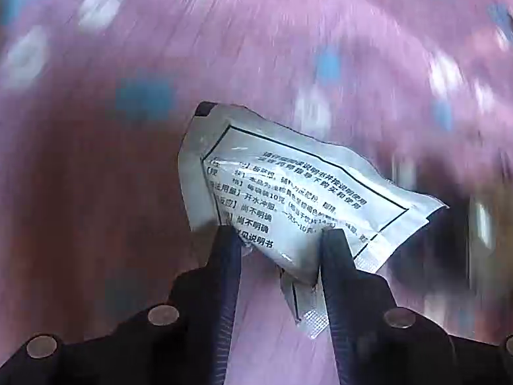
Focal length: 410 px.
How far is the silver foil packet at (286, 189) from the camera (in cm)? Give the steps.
Physical size ≈ 8.1 cm
Endpoints: (198, 110), (377, 270)
Size in the image = √((377 - 198)² + (270 - 110)²) = 240 px
Distance = focal length × physical size / size in the image = 410 × 8.1 / 240 = 13.8 cm
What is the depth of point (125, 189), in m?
0.156
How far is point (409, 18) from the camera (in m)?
0.275
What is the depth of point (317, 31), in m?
0.230
